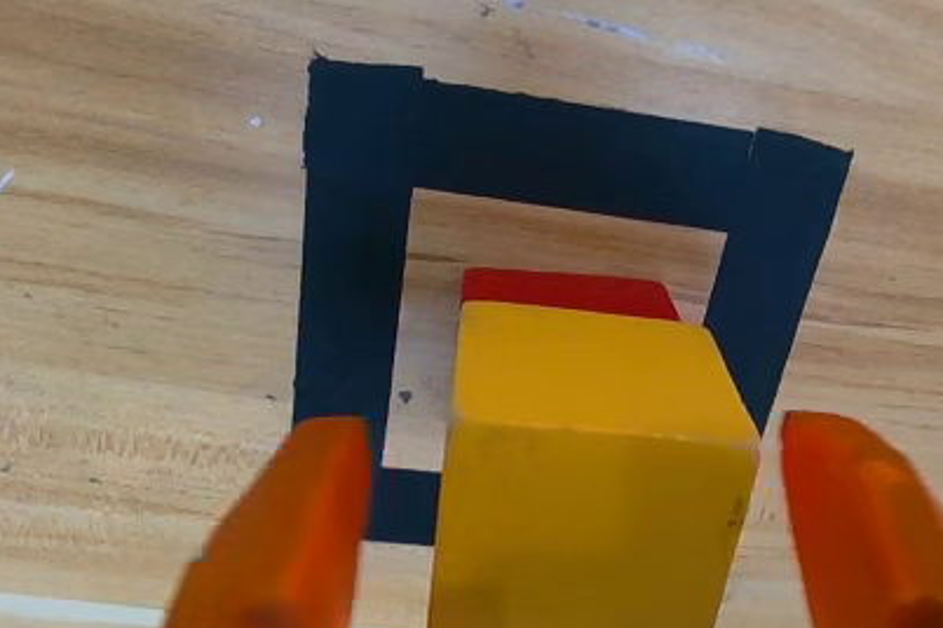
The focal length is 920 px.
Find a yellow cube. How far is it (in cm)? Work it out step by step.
Location: (587, 479)
Edges: (445, 458), (752, 495)
Size in pixels = √((752 − 445)² + (495 − 458)²) = 309 px
Physical size ≈ 3.8 cm
Depth = focal length × physical size ÷ size in pixels = 920 × 3.8 ÷ 309 = 11.3 cm
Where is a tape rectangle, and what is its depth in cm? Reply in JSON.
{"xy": [341, 235], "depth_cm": 17.8}
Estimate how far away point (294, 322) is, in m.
0.186
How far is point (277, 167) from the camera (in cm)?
17.2
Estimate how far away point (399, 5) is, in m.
0.160
